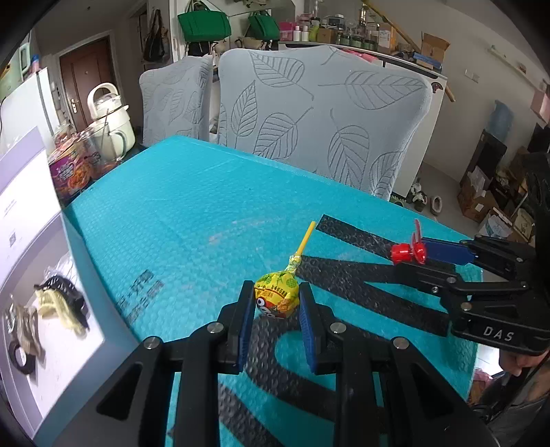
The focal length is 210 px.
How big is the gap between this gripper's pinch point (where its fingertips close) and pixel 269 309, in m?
0.026

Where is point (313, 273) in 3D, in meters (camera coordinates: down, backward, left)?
(0.038, -0.192, -0.037)

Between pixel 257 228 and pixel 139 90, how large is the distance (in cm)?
333.9

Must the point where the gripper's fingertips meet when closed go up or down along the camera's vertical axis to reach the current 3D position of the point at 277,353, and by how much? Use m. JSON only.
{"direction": "down", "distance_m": 0.058}

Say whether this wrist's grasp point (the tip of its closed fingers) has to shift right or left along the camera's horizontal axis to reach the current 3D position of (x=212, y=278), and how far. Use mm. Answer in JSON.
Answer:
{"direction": "left", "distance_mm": 56}

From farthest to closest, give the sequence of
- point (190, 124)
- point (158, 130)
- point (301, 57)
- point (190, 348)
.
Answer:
point (158, 130), point (190, 124), point (301, 57), point (190, 348)

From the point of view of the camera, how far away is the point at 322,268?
19.4 cm

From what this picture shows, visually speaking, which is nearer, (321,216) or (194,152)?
(321,216)

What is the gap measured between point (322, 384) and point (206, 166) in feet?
1.019

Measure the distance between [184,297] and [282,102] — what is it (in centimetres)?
38.9

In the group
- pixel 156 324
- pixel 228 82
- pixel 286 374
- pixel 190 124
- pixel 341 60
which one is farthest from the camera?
pixel 190 124

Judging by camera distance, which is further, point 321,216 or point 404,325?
point 321,216

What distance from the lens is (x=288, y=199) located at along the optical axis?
9.99 inches

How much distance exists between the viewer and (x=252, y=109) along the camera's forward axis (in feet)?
1.289

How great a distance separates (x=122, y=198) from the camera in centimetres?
26.0

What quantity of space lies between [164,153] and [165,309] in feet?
0.949

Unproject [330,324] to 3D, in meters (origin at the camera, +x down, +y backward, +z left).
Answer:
(0.039, -0.083, -0.025)

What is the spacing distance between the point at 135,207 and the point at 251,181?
16.8 cm

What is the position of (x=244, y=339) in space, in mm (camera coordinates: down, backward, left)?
(43, -78, 12)

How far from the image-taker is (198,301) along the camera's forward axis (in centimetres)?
17.1

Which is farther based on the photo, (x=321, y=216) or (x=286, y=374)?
(x=321, y=216)

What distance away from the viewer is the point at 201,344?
2.65 inches

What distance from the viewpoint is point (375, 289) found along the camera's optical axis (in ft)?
0.581

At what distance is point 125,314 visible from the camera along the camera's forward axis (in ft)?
0.509

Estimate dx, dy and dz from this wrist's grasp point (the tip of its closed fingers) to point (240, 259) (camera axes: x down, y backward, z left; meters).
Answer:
(-0.009, -0.070, 0.032)

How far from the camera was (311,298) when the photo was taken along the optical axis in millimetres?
102
